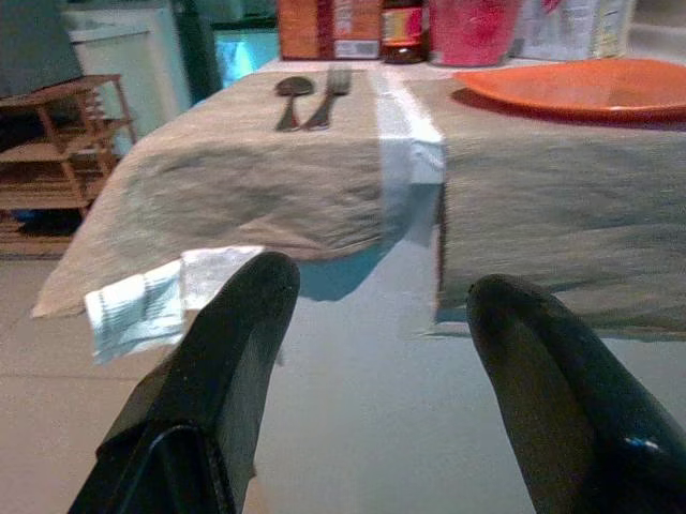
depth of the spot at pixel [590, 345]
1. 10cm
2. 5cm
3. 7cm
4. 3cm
3.

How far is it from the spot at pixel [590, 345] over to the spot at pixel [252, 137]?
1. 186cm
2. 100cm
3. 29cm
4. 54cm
3.

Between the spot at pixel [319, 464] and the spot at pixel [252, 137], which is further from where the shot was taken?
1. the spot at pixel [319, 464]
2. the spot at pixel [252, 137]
1.

